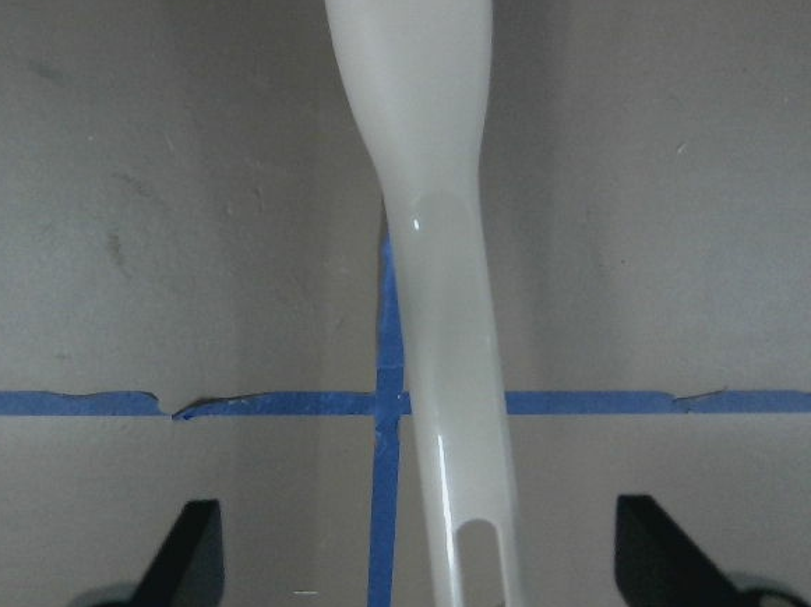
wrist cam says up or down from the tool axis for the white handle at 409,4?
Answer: I'd say up.
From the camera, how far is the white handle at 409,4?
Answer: 15 centimetres or so.
